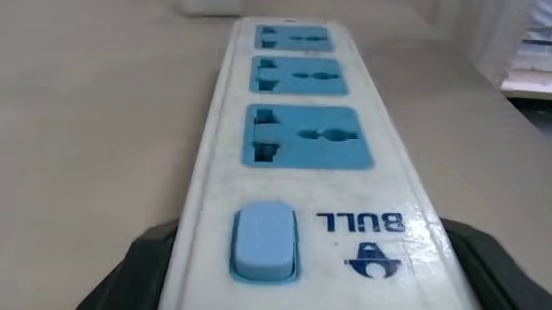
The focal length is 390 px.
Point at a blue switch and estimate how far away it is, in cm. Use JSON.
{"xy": [263, 258], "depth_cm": 6.9}
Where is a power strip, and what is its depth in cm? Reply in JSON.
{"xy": [317, 292], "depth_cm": 6.7}
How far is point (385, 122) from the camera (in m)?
0.115
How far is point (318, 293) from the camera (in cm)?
6.7
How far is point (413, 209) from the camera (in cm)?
8.3
